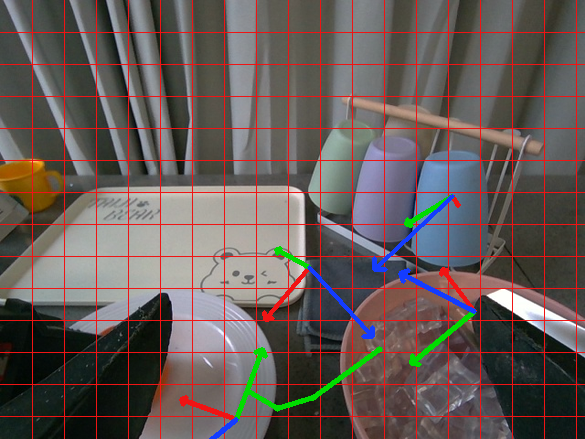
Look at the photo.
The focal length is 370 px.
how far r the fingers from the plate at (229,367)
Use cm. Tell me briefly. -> Measured from the fingertips, the plate at (229,367) is 25.8 cm away.
